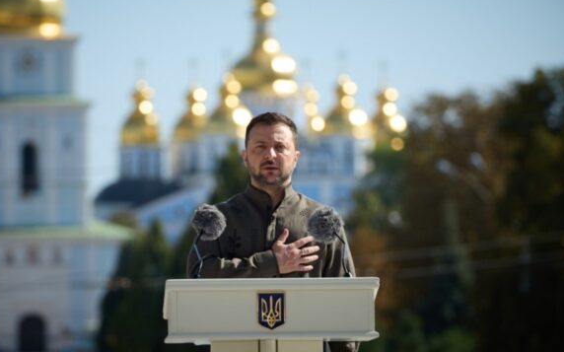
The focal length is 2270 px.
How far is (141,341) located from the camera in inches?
2284

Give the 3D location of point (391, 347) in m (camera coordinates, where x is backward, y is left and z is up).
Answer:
(-40.99, -1.98, -3.09)

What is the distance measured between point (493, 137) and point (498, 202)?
614 inches

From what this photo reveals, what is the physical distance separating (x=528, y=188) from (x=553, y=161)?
1.04m

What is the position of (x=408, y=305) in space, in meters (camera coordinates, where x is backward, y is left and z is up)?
(-56.19, -3.13, -3.19)

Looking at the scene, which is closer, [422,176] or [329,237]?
[329,237]

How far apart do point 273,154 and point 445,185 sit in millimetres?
51901

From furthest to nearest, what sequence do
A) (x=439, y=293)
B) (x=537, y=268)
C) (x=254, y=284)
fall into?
(x=439, y=293) > (x=537, y=268) > (x=254, y=284)

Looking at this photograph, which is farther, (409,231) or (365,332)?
(409,231)

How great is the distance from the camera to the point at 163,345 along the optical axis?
55.2 meters

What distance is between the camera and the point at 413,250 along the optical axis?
5871 cm

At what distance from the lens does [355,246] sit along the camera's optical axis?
63.4 m

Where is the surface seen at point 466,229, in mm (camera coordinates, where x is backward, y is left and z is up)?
(-59187, -4807, -1384)

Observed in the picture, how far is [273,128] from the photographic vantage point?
316 inches

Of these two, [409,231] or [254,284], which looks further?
[409,231]

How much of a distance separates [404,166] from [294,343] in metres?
57.1

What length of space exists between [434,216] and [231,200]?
51017 mm

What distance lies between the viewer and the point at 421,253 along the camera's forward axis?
190 ft

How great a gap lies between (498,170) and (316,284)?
52.4 metres

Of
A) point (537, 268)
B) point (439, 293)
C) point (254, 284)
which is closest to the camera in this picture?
point (254, 284)

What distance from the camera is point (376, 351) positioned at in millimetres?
42016

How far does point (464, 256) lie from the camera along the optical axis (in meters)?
55.4

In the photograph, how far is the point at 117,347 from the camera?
196 ft
